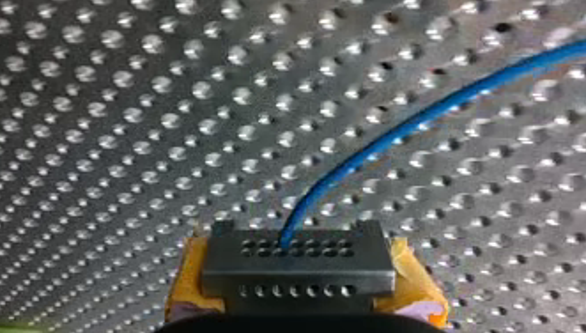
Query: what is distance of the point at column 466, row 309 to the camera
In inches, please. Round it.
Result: approximately 11 in
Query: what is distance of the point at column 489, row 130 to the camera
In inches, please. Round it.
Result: approximately 9 in
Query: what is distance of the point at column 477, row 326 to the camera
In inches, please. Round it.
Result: approximately 11 in
